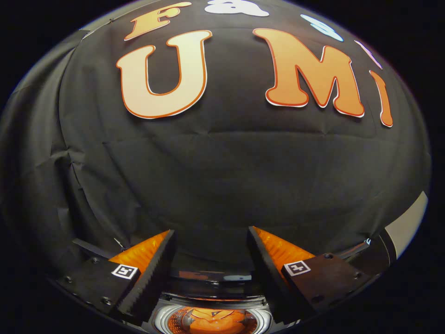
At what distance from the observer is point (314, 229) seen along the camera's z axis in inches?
19.46

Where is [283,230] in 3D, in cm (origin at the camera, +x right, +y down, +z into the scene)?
(23.8, 27.5, 50.6)

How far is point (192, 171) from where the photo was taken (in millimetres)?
457

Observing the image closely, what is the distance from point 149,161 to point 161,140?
92 millimetres

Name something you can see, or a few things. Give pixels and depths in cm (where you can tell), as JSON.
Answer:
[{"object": "dark glossy band", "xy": [212, 278]}, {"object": "black cloth wall", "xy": [207, 176], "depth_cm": 45.7}]

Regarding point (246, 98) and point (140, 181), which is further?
point (140, 181)

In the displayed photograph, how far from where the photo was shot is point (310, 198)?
1.469 feet

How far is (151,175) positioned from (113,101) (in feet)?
1.137

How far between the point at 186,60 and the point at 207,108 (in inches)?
7.47

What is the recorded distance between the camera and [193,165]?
450 millimetres

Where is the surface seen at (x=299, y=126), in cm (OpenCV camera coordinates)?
(21.5, -12.9, 37.4)

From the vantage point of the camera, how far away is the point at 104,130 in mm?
427

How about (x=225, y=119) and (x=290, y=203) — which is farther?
(x=290, y=203)

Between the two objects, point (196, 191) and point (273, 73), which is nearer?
point (273, 73)

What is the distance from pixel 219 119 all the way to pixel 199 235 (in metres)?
0.508

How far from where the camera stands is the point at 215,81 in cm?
34.9

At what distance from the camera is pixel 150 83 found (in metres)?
0.359

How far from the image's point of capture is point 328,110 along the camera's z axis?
0.341 meters
